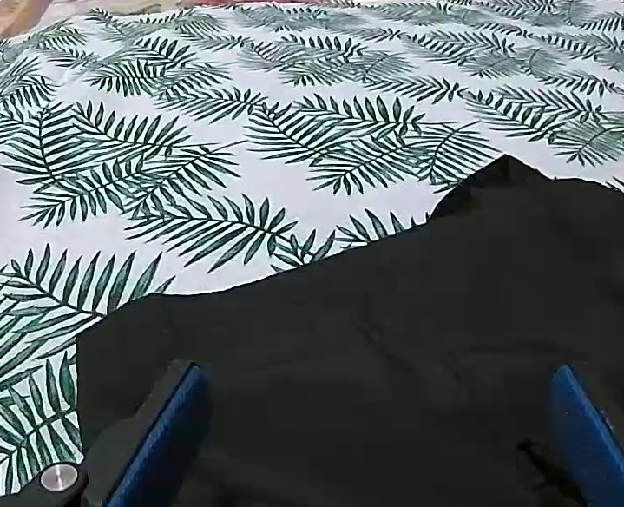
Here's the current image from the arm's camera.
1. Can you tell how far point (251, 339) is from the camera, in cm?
20.7 cm
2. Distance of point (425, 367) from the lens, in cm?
19.0 cm
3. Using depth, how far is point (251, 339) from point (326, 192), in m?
0.140 m
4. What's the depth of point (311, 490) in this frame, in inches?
6.2 in
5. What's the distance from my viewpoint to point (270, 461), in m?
0.165 m
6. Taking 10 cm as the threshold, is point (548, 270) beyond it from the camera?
Yep
